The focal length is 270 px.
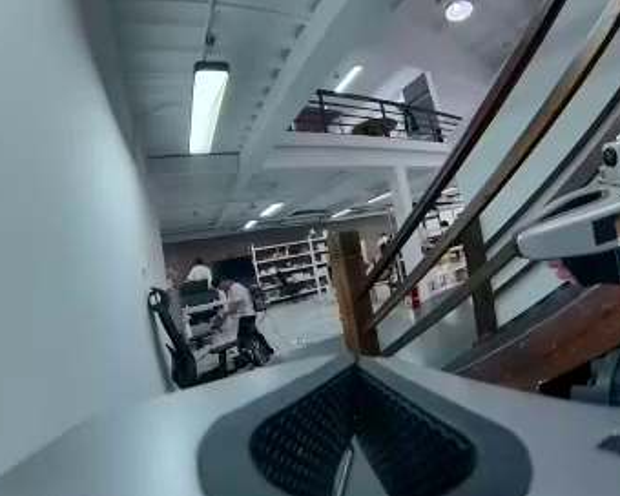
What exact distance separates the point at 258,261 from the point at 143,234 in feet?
11.171

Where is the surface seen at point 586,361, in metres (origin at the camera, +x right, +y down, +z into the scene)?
(0.879, 0.401, 0.600)

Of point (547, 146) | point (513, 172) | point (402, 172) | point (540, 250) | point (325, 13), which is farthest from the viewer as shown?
point (402, 172)

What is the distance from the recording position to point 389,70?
4275 mm

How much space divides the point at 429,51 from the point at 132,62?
15.275 ft

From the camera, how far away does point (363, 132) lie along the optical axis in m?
4.552

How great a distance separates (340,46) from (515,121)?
5.358ft

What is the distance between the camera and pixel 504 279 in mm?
2099

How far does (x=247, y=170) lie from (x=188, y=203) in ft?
6.753

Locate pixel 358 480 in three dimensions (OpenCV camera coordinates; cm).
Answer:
(21.6, 125.9, 123.0)

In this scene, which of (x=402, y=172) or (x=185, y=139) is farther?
(x=402, y=172)

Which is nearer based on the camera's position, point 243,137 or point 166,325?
point 166,325

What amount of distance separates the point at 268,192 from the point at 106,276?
420.2 centimetres

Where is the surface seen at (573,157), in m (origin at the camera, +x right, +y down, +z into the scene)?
(1.814, -0.611, 1.324)

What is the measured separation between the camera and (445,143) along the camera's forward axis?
4998 millimetres

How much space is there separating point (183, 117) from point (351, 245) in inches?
80.43

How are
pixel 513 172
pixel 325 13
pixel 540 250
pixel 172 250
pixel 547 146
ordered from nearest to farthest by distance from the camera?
pixel 540 250 → pixel 513 172 → pixel 325 13 → pixel 547 146 → pixel 172 250

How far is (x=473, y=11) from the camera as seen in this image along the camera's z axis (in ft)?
9.844

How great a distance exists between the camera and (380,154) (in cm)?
429.7

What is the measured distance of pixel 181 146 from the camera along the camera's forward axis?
3.030 metres

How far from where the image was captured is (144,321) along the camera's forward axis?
183.1cm

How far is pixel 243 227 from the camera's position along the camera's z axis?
5.997m

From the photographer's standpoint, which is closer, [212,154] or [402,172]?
[212,154]
